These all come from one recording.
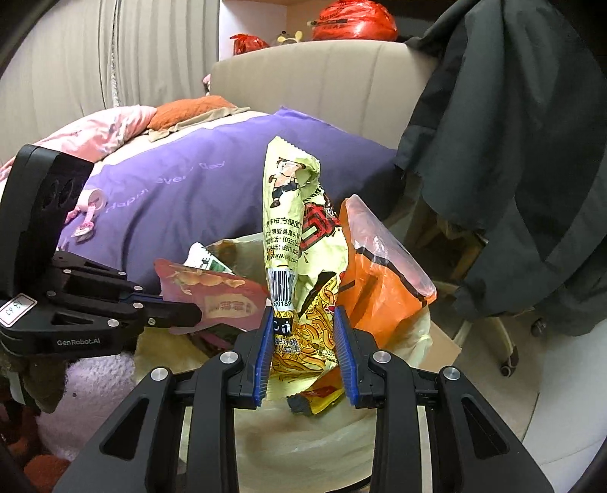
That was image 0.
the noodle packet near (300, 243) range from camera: 5 inches
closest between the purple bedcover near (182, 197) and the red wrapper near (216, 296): The red wrapper
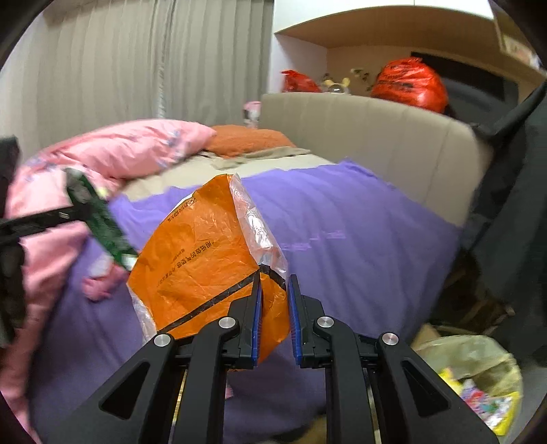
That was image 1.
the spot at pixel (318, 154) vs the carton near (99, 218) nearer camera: The carton near (99, 218)
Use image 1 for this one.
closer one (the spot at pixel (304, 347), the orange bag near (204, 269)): The spot at pixel (304, 347)
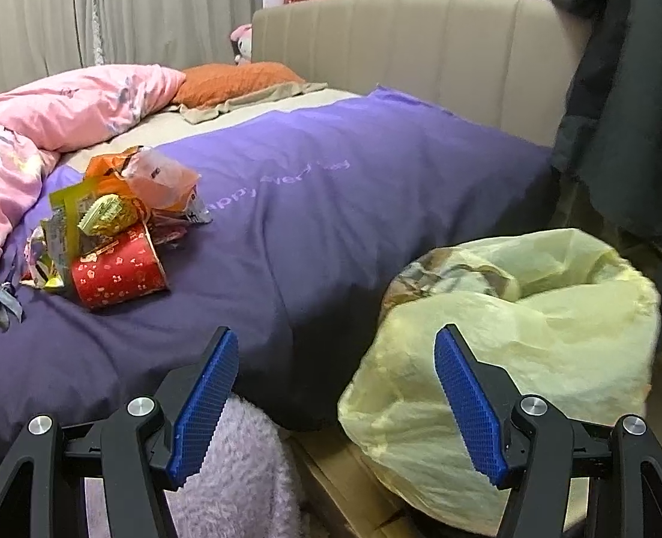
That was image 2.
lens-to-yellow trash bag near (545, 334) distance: 7 inches
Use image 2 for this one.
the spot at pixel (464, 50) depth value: 29 inches
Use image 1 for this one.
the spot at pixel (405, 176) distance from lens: 25 inches
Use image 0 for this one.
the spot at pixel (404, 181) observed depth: 22 inches
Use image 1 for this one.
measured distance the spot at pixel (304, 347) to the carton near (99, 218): 10 inches
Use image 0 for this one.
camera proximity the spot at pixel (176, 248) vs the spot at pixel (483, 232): The spot at pixel (176, 248)
